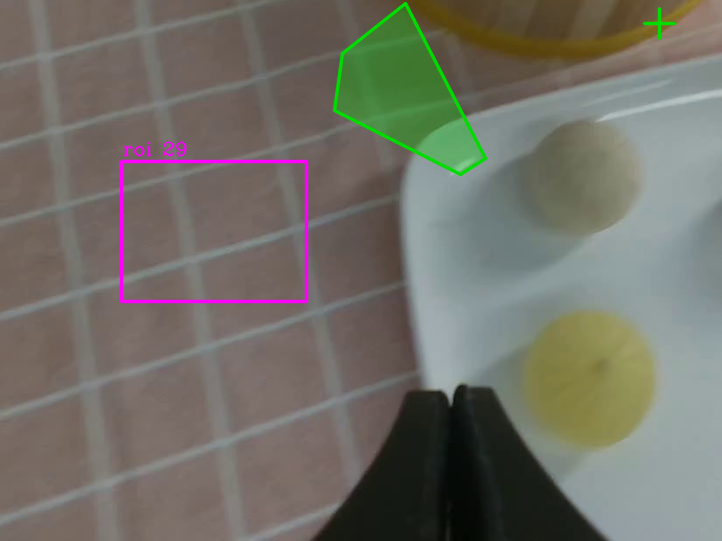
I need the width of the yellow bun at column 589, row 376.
Around 0.053 m

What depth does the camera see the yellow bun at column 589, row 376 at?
Around 0.304 m

